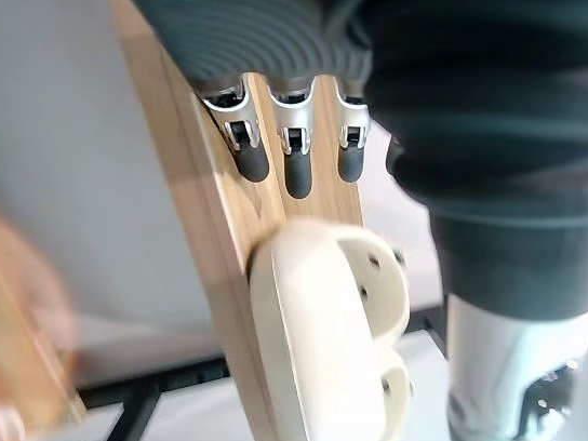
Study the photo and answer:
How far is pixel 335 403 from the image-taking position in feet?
0.362

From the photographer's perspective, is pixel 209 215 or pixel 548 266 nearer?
pixel 548 266

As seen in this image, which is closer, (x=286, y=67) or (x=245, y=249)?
(x=286, y=67)

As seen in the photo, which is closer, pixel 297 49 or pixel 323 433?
pixel 297 49

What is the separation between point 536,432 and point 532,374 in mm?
18

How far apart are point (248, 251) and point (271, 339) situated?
3.3cm

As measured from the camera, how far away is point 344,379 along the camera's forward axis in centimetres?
11.2

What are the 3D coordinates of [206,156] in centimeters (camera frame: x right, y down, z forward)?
(-2.6, -1.9, 10.3)

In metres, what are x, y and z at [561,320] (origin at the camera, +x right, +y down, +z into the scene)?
(0.051, 0.019, 0.057)

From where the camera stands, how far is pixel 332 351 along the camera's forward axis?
0.111 meters

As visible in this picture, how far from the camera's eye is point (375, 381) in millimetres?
119

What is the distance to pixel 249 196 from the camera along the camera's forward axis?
131 millimetres

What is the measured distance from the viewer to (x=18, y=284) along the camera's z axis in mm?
309

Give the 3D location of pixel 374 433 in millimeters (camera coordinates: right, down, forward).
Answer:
(30, 80, 117)

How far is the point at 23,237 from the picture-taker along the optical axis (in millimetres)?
305

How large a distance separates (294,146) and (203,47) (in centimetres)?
6.4

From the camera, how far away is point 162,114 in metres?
0.099

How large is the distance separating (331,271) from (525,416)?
0.234 ft

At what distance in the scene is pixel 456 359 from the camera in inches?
2.95

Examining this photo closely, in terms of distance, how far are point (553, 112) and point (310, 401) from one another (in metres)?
0.105

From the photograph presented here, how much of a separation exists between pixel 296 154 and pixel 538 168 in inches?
3.81
